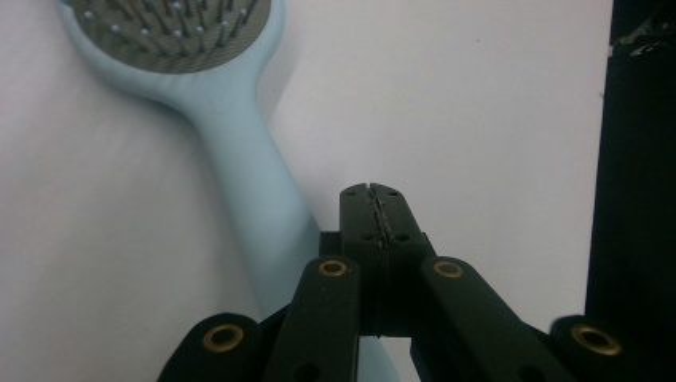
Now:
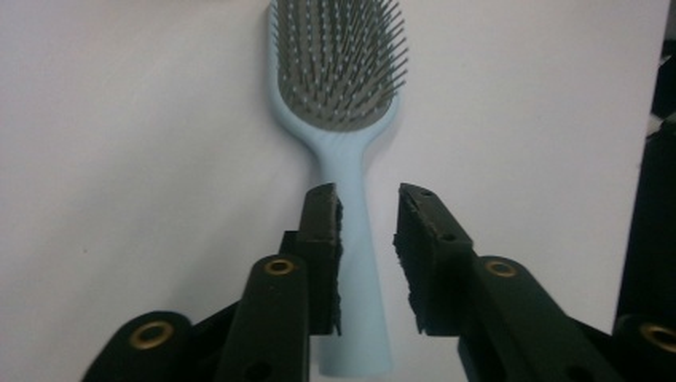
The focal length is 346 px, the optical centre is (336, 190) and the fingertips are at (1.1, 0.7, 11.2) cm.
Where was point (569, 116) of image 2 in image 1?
[517, 38]
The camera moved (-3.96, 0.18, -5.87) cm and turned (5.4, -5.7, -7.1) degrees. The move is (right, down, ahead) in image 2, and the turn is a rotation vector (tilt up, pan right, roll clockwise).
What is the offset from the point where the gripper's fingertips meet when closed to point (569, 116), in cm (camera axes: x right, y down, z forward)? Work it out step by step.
Match in image 1: (517, 38)
Lens distortion: small
Corrected for the turn = (517, 38) rotated by (-5.4, 5.7, 7.1) degrees = (572, 93)
Disparity in y = 93 - 116 = -23 px
Pixels from centre = 93 - 190 = -97 px
Depth = (focal length * move down - pixels from centre * move ahead) / disparity = (346 * 0.18 - (-97) * (-5.87)) / (-23) = (62.28 - 569.39) / (-23) = -507.11 / (-23) = 22.0 cm
Right of the camera ≈ 15.0 cm
Down from the camera ≈ -4.7 cm
From the fingertips = (right, down, depth) - fingertips = (15.0, -4.7, 22.0) - (1.1, 0.7, 11.2) = (13.9, -5.4, 10.8) cm
Is that point where the fingertips would close? no
